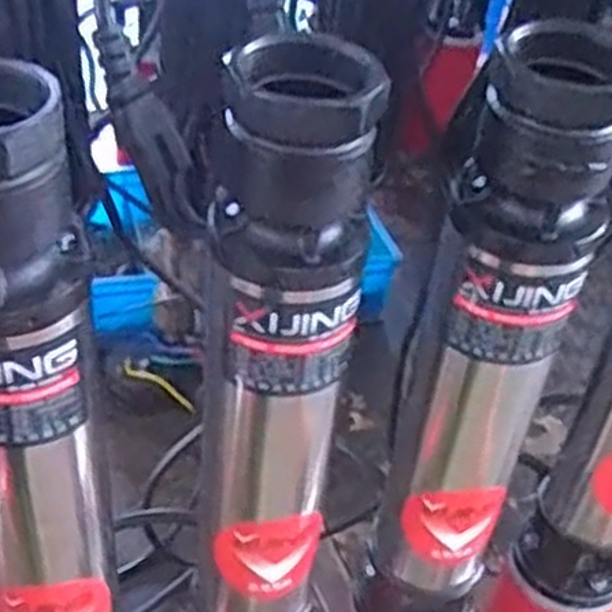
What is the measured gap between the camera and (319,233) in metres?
0.376

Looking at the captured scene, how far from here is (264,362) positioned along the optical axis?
1.322 feet

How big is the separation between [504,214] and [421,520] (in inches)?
7.29

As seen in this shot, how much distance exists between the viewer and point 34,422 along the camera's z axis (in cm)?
37.0

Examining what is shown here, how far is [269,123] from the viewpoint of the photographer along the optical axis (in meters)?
0.344

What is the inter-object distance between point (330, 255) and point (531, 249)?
85mm

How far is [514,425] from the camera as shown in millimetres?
503

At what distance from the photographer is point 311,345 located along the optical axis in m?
0.399

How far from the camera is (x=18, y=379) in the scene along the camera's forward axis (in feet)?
1.169

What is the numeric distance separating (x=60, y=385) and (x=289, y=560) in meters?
0.176

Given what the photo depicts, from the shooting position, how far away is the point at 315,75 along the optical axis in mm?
367

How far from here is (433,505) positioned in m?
0.508

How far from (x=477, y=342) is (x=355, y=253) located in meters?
0.084

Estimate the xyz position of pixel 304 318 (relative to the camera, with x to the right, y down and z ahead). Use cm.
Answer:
(-0.1, 0.5, 38.8)

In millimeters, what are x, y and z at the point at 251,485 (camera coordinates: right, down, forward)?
(-26, 86, 470)

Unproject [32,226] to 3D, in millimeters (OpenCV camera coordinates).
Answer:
(-90, -25, 329)
